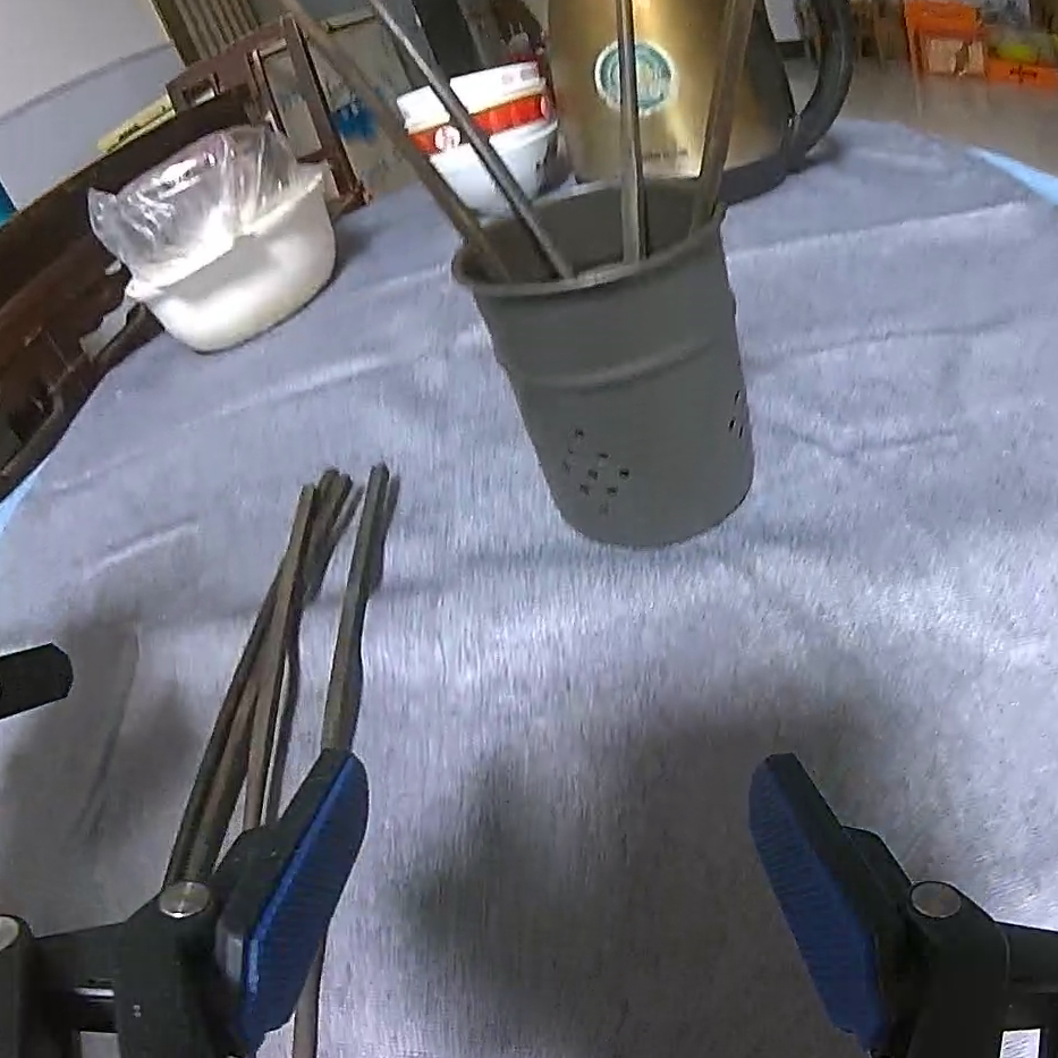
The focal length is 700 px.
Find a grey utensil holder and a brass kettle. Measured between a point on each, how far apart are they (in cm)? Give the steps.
Grey utensil holder: pixel (619, 360), depth ≈ 17.6 cm
Brass kettle: pixel (669, 89), depth ≈ 34.3 cm
Difference in the image plane ≈ 24.3 cm
Depth difference = 34.3 - 17.6 = 16.7 cm
Straight-line distance = √(difference in the image plane² + depth difference²) = √(24.3² + 16.7²) = 29.5 cm
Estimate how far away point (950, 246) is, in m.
0.307
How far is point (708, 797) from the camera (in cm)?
17.0
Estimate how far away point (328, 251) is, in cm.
49.0
